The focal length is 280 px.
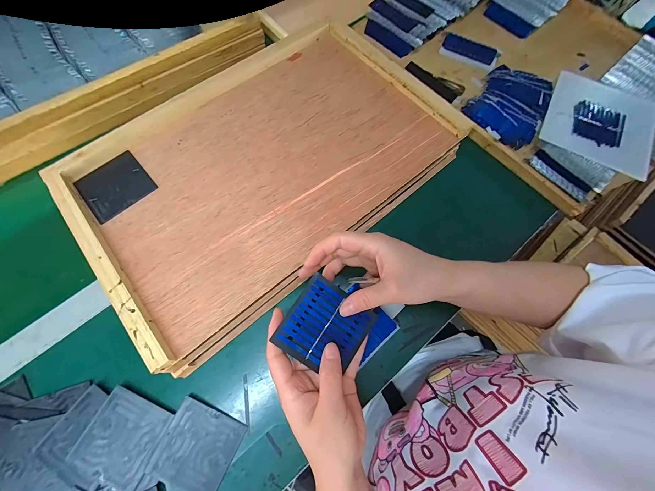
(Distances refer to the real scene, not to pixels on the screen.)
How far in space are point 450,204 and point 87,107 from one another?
1.842 feet

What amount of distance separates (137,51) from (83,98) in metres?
0.11

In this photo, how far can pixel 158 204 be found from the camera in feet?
1.15

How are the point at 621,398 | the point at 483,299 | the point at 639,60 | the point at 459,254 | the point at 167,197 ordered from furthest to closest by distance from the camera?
the point at 639,60
the point at 459,254
the point at 167,197
the point at 483,299
the point at 621,398

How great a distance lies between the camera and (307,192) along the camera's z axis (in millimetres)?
358

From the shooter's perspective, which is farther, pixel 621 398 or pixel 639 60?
pixel 639 60

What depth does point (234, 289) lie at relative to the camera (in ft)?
1.03

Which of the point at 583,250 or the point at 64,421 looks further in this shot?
the point at 583,250

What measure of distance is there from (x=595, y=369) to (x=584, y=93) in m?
0.43

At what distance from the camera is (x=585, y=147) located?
0.41 meters

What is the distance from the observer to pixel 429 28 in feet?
1.56

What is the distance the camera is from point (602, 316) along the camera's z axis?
26.3 centimetres

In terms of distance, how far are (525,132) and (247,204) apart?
0.43 metres

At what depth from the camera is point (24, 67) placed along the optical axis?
0.41 meters

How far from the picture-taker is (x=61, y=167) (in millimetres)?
351

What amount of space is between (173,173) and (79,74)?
23.6 centimetres

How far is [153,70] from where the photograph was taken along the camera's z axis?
418 mm

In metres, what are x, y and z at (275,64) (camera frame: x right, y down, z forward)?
(-0.081, -0.283, 0.433)

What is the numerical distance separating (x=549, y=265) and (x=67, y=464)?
0.56 m

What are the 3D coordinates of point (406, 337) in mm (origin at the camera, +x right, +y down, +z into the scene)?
(101, 118, 355)

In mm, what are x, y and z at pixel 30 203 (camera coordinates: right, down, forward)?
(-455, -65, 424)

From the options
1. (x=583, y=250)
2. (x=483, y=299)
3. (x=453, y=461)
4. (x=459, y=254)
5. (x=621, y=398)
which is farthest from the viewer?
(x=583, y=250)

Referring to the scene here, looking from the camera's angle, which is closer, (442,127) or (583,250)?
(442,127)
